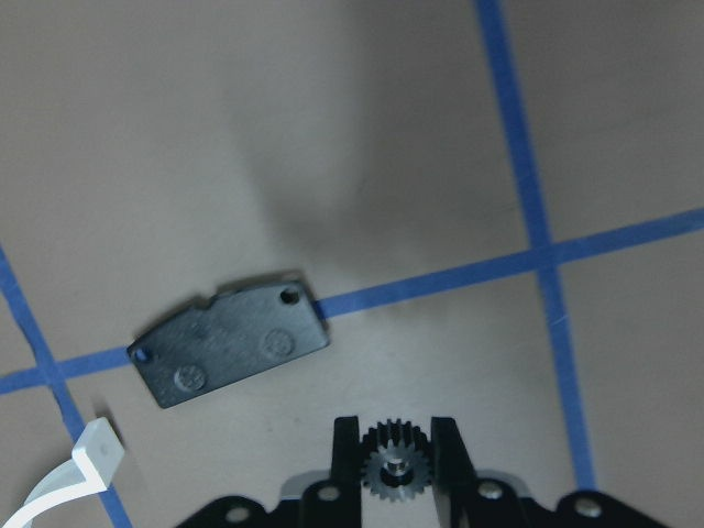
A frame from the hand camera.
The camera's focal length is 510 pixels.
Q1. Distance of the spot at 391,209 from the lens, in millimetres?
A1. 225 mm.

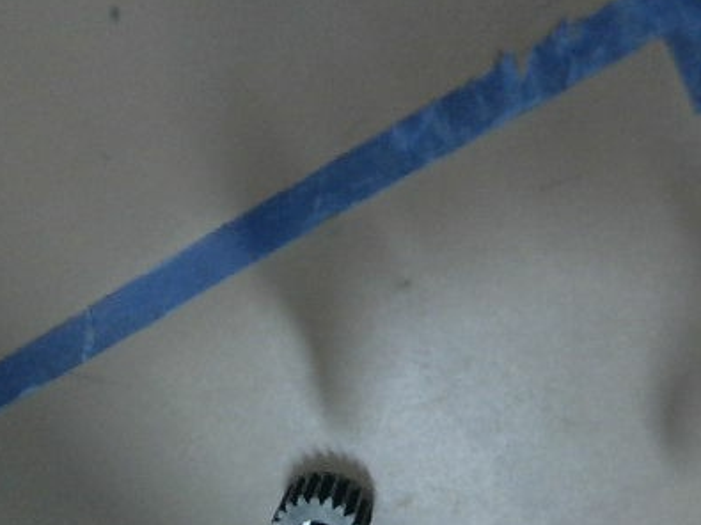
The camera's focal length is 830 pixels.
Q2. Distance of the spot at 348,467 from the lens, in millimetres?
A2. 188 mm.

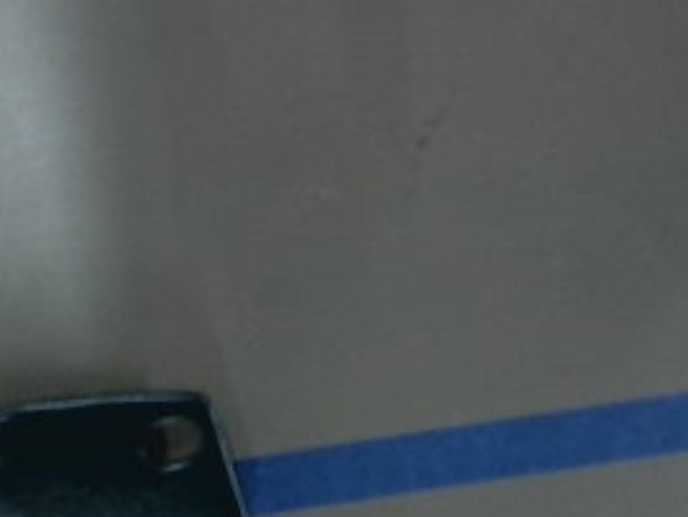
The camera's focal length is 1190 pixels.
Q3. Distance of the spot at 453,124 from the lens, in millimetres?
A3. 176 mm.

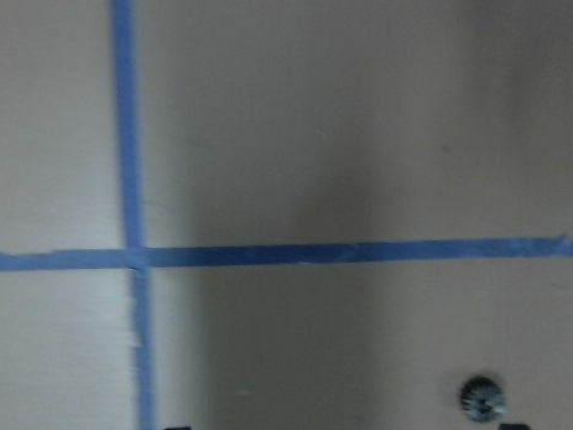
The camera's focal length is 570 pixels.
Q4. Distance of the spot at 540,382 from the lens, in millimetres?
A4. 297 mm.

